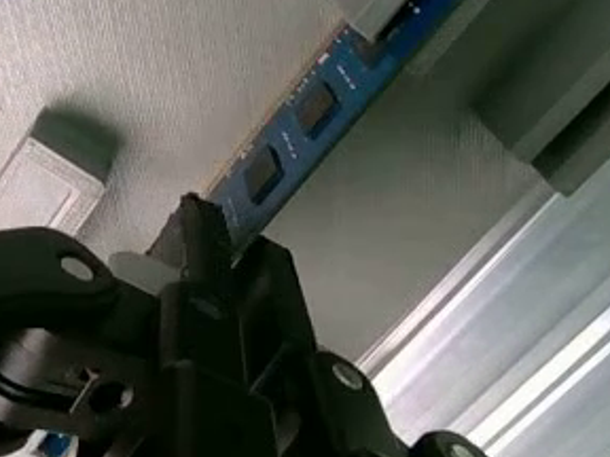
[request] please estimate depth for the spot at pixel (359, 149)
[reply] 0.173 metres.
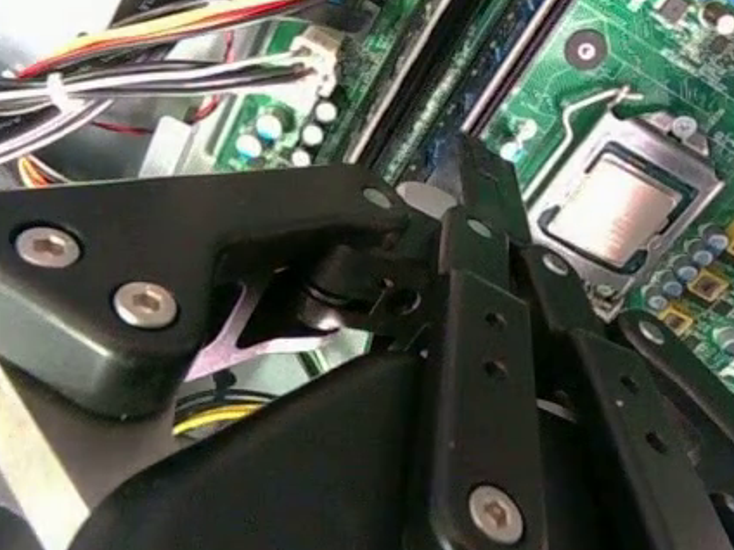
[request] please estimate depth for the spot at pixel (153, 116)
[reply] 0.233 metres.
